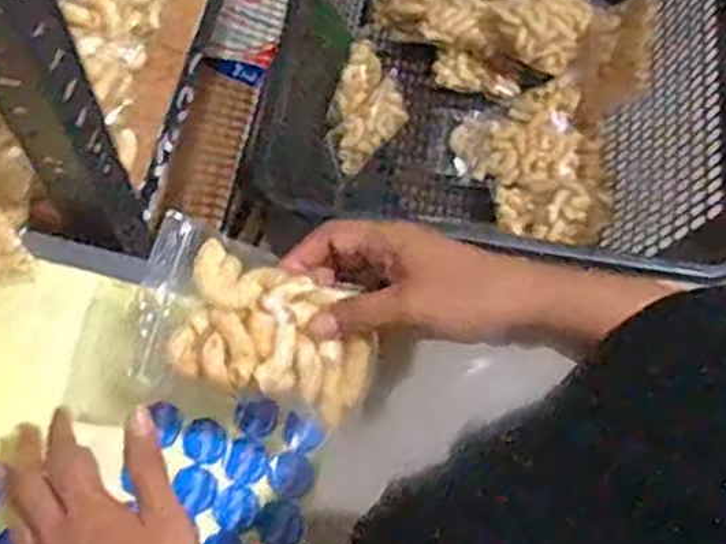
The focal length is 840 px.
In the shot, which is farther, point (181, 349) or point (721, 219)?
point (721, 219)

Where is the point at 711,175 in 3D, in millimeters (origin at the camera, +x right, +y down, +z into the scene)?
(303, -87, 761)

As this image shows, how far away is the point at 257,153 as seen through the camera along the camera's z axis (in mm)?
1009

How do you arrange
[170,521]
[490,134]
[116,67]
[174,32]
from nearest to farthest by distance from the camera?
1. [170,521]
2. [116,67]
3. [174,32]
4. [490,134]

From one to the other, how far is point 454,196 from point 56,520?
2.129 feet

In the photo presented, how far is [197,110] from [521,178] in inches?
15.50

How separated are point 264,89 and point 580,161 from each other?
15.11 inches

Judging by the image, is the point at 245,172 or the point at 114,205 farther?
the point at 245,172

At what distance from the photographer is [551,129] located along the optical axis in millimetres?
993

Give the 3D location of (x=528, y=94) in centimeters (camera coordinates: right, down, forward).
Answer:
(19.5, -21.3, 100.7)

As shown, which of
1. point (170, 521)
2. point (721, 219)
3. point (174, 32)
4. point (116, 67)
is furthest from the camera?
point (721, 219)

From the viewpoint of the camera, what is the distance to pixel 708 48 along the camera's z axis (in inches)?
31.48

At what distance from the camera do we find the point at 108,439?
530 millimetres

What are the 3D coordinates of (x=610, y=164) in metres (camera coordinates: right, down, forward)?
(0.277, -0.124, 0.971)

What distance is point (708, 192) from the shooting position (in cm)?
76.3

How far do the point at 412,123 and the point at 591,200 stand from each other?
9.28 inches

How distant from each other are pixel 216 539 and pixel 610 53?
2.225 feet

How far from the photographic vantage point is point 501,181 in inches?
37.88

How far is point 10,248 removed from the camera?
1.775 ft

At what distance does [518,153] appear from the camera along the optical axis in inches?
37.55

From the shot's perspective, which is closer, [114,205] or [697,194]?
[114,205]

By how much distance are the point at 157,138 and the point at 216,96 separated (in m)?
0.389

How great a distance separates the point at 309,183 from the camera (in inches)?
39.84
